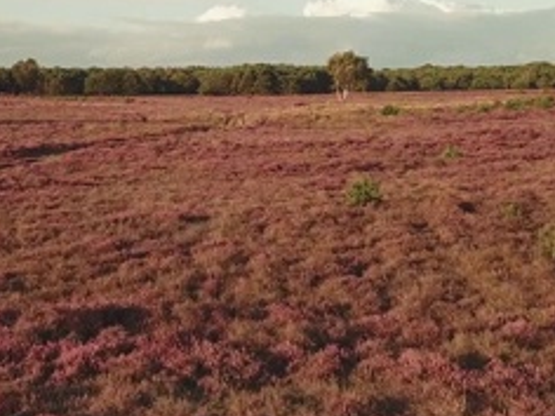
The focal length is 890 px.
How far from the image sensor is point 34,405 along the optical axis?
11.5 metres

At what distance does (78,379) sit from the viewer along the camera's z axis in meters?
12.5

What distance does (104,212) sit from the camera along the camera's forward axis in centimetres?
2808

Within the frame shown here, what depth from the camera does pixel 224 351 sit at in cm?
1359

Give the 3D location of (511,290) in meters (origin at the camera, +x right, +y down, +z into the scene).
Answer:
(4.29, 1.51, 17.17)

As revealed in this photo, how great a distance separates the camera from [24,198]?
3121cm

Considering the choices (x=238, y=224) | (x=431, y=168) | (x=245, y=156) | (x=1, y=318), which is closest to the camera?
(x=1, y=318)

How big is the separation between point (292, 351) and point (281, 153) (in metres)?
33.8

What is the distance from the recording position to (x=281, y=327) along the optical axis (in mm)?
15032

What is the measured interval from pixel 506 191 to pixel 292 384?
1952 cm

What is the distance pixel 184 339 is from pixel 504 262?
27.1ft

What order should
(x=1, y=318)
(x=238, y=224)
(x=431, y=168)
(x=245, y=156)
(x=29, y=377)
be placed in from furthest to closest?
1. (x=245, y=156)
2. (x=431, y=168)
3. (x=238, y=224)
4. (x=1, y=318)
5. (x=29, y=377)

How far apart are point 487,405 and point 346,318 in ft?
15.1

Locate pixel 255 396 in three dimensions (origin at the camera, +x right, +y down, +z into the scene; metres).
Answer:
(-0.32, 2.44, 11.74)

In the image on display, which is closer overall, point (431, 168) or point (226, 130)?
point (431, 168)

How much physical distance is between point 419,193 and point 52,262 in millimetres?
13640

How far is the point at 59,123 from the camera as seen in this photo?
76564 mm

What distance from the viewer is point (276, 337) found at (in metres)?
14.5

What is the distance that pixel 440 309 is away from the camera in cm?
1607

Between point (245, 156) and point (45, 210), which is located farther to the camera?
point (245, 156)

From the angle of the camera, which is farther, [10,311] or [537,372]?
[10,311]

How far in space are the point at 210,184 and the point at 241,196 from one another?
158 inches

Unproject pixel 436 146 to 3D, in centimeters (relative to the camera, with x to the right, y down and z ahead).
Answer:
(834, -330, 4831)
